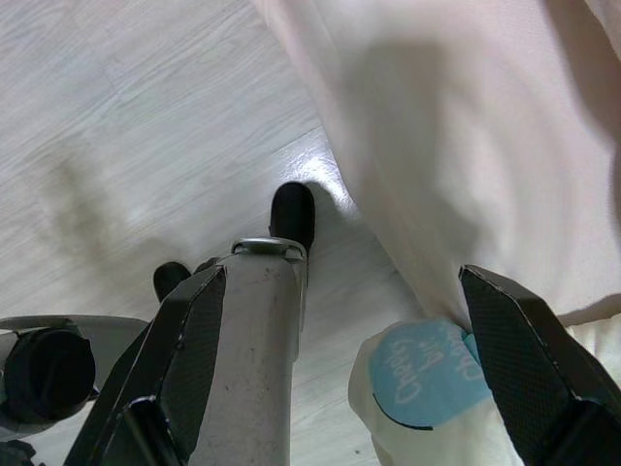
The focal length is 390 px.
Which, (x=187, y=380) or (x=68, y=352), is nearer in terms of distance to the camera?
(x=187, y=380)

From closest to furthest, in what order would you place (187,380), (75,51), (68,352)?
(187,380), (68,352), (75,51)

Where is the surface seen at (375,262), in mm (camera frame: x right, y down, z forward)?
(109, 58, 671)

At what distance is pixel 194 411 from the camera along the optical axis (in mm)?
80

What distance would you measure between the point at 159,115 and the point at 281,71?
0.213 m

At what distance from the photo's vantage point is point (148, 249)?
2.253 feet

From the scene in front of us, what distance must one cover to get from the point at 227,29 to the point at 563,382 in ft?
2.148

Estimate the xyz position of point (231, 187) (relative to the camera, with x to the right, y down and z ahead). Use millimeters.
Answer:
(-133, -68, 657)

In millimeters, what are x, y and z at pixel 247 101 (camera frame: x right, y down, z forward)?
(-101, -202, 626)

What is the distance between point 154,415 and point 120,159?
67.9 cm

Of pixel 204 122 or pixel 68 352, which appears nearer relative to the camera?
pixel 68 352

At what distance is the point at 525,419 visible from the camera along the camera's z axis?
80mm

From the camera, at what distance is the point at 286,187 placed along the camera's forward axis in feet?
2.082

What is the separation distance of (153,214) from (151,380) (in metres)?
0.654

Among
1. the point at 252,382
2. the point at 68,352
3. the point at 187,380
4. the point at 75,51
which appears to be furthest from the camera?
the point at 75,51

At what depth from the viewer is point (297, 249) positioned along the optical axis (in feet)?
1.216

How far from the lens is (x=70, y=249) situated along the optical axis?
2.289 ft

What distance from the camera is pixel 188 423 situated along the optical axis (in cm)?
7.7

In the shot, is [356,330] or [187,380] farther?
[356,330]

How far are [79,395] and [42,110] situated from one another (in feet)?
1.700

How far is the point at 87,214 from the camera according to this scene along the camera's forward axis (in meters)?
0.684

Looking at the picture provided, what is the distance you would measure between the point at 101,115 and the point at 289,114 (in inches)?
12.37

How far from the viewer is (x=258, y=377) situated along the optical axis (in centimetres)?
16.5
